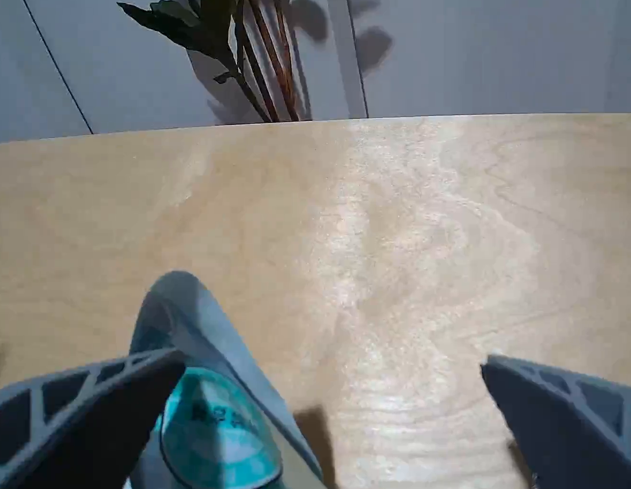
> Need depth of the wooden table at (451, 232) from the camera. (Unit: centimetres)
Its depth is about 24.8 centimetres.
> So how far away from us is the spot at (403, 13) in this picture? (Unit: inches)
Somewhere near 53.4 inches.
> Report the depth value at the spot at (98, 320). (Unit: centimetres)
Depth: 26.2 centimetres.
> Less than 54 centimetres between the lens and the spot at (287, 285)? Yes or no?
yes
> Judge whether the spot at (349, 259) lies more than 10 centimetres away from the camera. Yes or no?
yes
